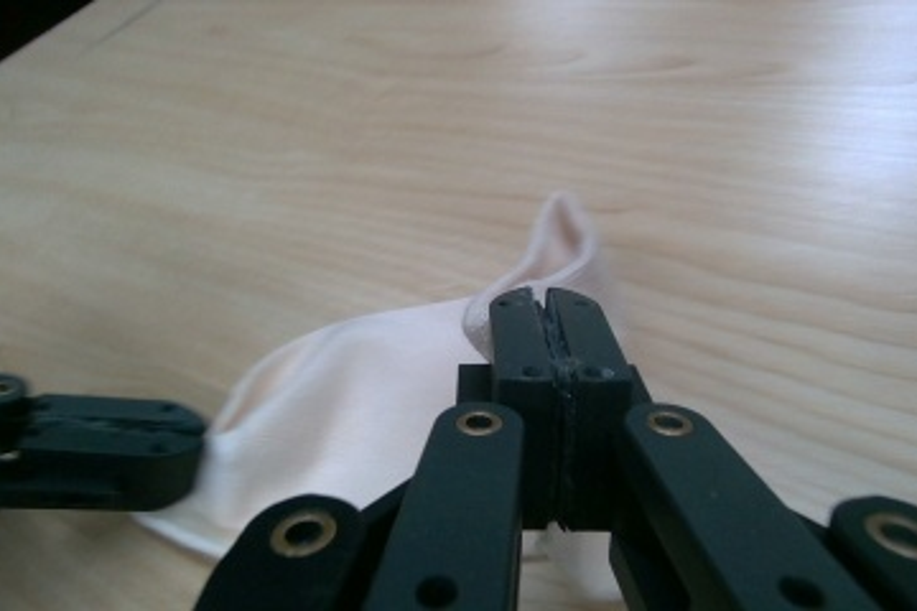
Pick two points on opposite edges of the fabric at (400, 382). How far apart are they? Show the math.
Actual size ≈ 15.0 cm
Edge pixels: (146, 524), (605, 269)
Apparent size = √((605 − 146)² + (524 − 269)²) = 525 px
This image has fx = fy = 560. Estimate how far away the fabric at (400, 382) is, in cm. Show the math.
Distance from the camera = focal length × actual size ÷ apparent size = 560 × 15.0 ÷ 525 = 16.0 cm
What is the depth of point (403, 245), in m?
0.202
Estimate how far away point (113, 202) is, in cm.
25.8
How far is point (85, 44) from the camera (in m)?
0.385
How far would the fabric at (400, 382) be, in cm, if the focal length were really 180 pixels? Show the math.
Distance from the camera = focal length × actual size ÷ apparent size = 180 × 15.0 ÷ 525 = 5.1 cm
